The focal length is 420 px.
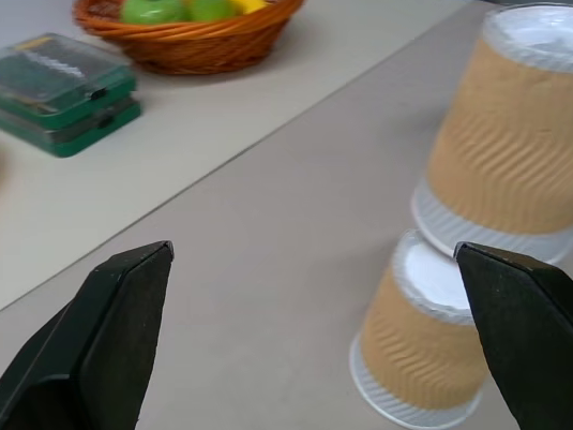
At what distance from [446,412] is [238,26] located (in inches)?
15.69

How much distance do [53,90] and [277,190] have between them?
0.744ft

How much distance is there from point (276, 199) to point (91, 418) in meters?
0.278

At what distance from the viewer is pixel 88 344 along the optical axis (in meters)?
0.061

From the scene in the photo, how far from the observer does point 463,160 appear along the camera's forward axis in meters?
0.155

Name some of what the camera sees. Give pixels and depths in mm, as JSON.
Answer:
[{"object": "base cup", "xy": [421, 337], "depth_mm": 171}, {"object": "top cup", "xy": [521, 148], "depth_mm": 139}]

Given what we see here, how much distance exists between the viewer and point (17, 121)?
1.271ft

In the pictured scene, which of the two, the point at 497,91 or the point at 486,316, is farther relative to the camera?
the point at 497,91

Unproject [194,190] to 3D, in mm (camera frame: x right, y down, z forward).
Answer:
(-76, -20, 347)

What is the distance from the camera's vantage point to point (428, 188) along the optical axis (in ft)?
0.583

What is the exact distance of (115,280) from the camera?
0.074m

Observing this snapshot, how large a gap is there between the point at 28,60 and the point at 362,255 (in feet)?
1.263

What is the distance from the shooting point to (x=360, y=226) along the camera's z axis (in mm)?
309

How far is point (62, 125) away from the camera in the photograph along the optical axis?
0.369m

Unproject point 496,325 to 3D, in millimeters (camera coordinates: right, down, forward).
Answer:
(44, 23, 87)

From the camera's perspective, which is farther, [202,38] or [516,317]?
[202,38]

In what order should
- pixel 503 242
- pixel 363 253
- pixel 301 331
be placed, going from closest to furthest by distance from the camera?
pixel 503 242 → pixel 301 331 → pixel 363 253

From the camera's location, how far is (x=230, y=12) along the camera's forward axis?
51.5 centimetres
